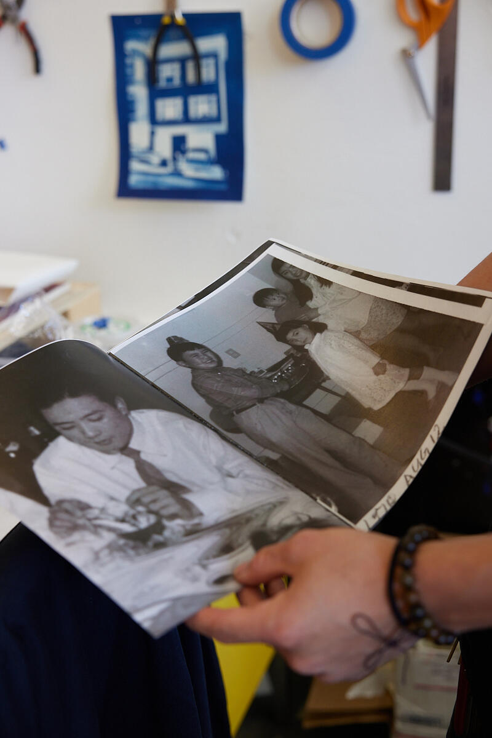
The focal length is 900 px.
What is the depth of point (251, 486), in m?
0.662
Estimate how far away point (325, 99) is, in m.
1.248
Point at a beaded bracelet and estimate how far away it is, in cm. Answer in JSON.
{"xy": [409, 590], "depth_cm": 55.8}
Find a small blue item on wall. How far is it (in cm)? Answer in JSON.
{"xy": [180, 108], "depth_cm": 130.6}
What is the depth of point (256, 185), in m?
1.337
